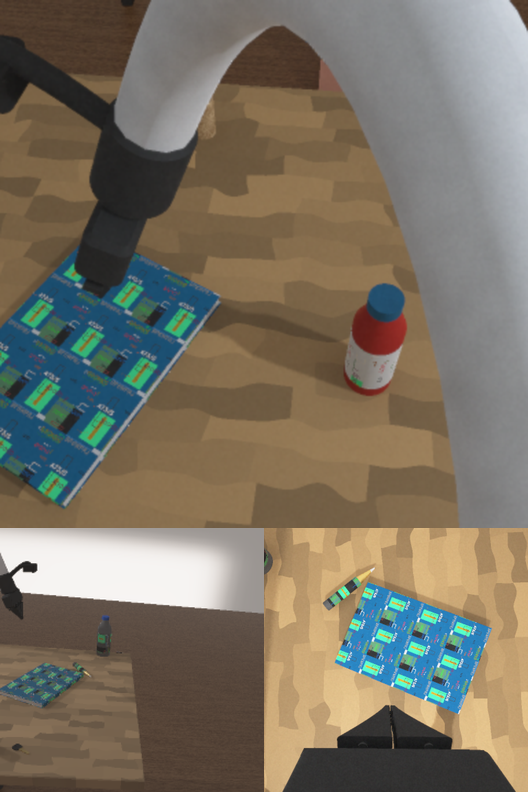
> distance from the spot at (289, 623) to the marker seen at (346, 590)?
The real-world distance between the spot at (289, 623) and the marker seen at (346, 590) is approximately 0.136 m.
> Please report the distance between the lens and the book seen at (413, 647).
Measured from the camera, the book seen at (413, 647) is 0.359 m away.
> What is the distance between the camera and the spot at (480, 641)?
The camera is separated from the spot at (480, 641) by 0.363 m.
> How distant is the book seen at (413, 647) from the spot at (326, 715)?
Straight-line distance, the spot at (326, 715) to the book seen at (413, 647): 0.216 m.
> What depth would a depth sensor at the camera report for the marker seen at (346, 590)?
The marker seen at (346, 590) is at a depth of 0.358 m.
